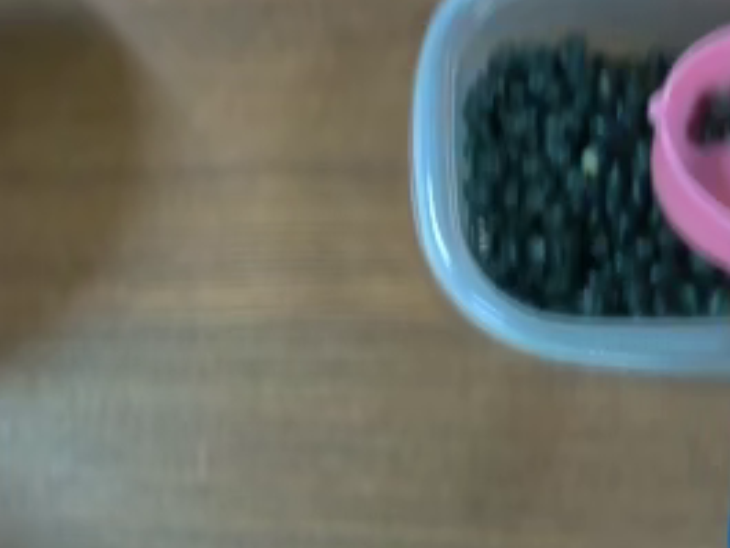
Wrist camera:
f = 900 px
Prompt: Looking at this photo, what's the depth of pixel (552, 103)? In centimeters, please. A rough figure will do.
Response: roughly 27 centimeters

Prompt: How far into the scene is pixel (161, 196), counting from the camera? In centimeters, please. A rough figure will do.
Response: roughly 32 centimeters

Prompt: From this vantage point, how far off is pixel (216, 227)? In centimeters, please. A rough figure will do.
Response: roughly 32 centimeters

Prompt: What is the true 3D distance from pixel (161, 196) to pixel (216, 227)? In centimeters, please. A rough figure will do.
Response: roughly 2 centimeters

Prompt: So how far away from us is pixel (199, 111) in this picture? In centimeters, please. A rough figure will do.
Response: roughly 32 centimeters

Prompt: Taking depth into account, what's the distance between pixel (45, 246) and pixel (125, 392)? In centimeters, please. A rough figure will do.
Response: roughly 6 centimeters

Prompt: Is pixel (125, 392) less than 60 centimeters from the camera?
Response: yes

